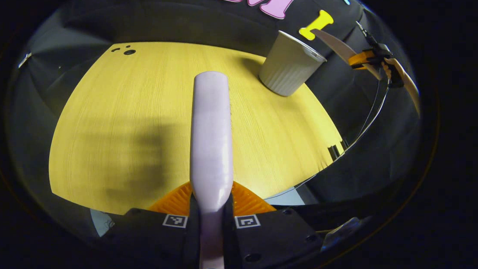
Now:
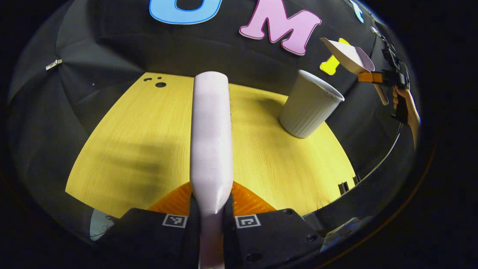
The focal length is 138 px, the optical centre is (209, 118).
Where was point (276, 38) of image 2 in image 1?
[254, 2]
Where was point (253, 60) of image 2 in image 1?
[229, 22]
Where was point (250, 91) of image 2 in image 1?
[226, 52]
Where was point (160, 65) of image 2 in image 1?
[130, 34]
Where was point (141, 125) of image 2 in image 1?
[112, 95]
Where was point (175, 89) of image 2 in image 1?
[145, 55]
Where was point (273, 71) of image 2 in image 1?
[250, 34]
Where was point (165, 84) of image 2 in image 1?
[134, 51]
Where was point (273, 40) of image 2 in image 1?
[251, 3]
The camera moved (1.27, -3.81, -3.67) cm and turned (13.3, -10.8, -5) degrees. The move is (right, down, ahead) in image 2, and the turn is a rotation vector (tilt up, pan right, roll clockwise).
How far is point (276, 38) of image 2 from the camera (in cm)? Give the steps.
Match in image 1: (254, 2)
Lens distortion: too large to triangulate
Estimated depth ≈ 41.6 cm
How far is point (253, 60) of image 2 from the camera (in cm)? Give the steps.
Match in image 1: (229, 22)
Lens distortion: too large to triangulate
Estimated depth ≈ 53.3 cm
